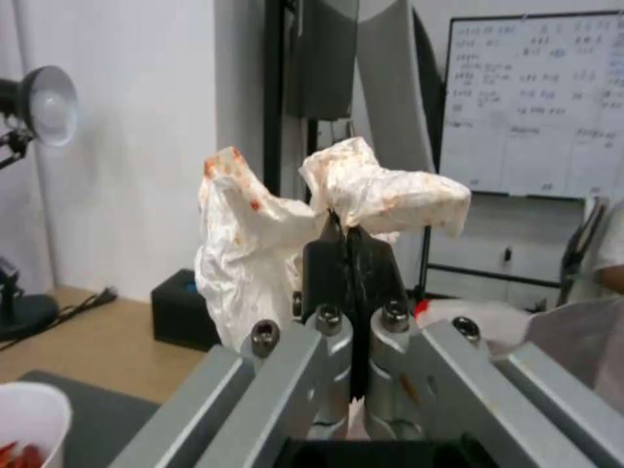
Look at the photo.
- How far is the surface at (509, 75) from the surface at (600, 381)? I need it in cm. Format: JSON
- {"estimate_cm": 257.6}
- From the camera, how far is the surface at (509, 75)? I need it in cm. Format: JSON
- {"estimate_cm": 236.4}
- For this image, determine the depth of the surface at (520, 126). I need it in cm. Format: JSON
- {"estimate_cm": 243.8}
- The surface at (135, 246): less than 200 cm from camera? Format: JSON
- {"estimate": true}
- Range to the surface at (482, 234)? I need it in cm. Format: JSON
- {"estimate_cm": 276.8}
